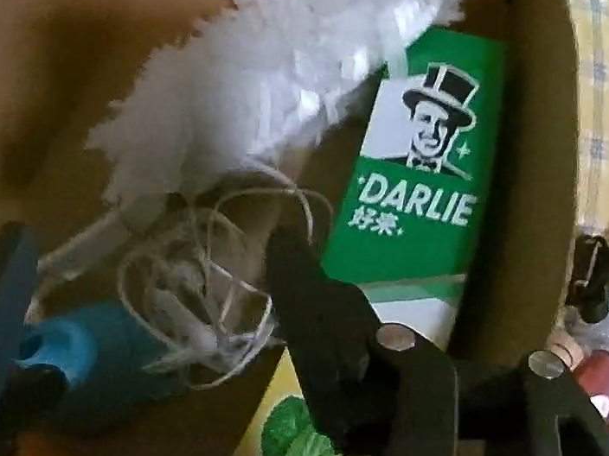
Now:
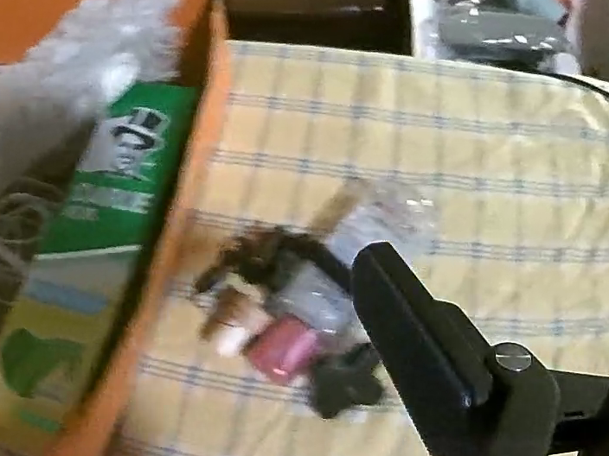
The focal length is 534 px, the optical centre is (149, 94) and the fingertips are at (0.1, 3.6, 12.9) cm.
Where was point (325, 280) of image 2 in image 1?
out of view
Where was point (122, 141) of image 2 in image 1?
[421, 113]
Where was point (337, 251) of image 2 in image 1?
out of view
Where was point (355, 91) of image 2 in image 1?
out of view
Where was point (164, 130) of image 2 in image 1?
[474, 100]
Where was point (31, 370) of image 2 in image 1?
[303, 454]
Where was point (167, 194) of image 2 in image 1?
[495, 197]
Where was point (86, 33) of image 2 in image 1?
out of view
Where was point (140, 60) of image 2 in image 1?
out of view
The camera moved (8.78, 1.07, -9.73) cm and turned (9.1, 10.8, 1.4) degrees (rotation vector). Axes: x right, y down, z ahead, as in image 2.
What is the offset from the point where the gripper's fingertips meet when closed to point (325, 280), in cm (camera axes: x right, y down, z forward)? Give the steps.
Match in image 1: out of view, so can't triangulate
Depth by eye ≈ 23.9 cm
Right of the camera ≈ 8.6 cm
Down from the camera ≈ 9.1 cm
Offset = (right, down, depth) − fingertips = (8.6, 9.1, 23.9) − (0.1, 3.6, 12.9) = (8.5, 5.5, 11.0) cm
Is that point where the fingertips would close? no
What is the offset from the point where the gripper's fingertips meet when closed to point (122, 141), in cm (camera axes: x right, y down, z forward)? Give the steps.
Match in image 1: (421, 113)
Lens distortion: too large to triangulate
Depth by eye ≈ 30.9 cm
Right of the camera = (x − centre x) × depth ÷ focal length = (122 − 149) × 30.9 ÷ 534 = -1.6 cm
Down from the camera = (y − centre y) × depth ÷ focal length = (141 − 94) × 30.9 ÷ 534 = 2.7 cm
Offset = (right, down, depth) − fingertips = (-1.6, 2.7, 30.9) − (0.1, 3.6, 12.9) = (-1.7, -0.9, 18.0) cm
Is that point where the fingertips would close? no
